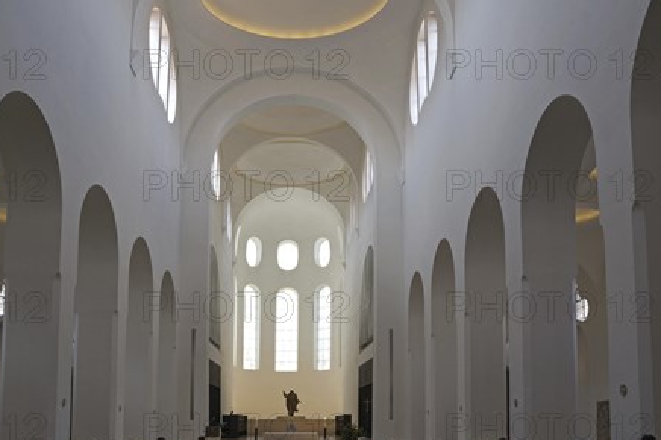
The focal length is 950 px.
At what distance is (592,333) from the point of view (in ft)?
87.4

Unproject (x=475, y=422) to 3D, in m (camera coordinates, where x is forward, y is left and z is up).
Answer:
(15.68, -2.36, -3.31)

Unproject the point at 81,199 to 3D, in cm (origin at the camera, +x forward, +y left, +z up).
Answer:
(1352, 357, 29)

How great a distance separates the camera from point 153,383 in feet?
63.7

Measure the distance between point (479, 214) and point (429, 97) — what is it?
5199 mm

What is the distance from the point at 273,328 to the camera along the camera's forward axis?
135 feet

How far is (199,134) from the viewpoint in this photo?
964 inches

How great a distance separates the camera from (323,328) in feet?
135

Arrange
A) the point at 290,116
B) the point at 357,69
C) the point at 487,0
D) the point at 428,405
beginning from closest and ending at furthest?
the point at 487,0
the point at 428,405
the point at 357,69
the point at 290,116

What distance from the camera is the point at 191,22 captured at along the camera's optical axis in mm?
22340

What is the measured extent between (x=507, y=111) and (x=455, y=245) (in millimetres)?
4023

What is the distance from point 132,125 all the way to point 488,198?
22.0ft

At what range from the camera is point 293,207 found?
4138cm

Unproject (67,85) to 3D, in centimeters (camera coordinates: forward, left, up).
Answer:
(1267, 353, 180)

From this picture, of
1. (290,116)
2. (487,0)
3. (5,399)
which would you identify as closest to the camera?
(5,399)

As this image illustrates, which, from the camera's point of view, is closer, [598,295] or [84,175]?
[84,175]

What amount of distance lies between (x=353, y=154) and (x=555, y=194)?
18500 millimetres

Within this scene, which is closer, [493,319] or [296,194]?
[493,319]

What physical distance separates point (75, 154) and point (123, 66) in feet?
13.1

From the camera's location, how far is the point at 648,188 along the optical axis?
8.88 metres

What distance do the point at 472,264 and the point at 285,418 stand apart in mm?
21795

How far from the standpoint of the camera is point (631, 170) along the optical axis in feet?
29.3

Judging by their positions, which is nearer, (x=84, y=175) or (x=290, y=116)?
(x=84, y=175)
